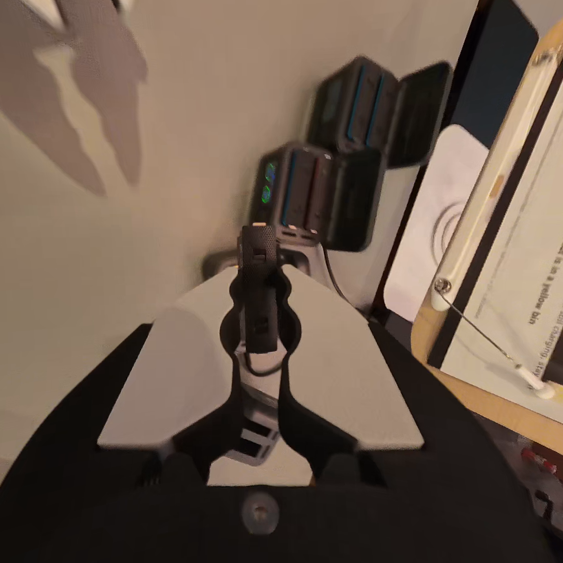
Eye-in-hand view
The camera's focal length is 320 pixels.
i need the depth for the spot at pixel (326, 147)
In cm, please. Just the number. 26.9
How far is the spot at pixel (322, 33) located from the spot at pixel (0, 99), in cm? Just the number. 25.8
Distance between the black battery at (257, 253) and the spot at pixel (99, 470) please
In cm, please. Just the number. 10.0
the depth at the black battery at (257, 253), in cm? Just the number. 14.1
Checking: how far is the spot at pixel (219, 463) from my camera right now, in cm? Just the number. 30.4
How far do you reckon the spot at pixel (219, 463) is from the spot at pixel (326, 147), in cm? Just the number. 30.9
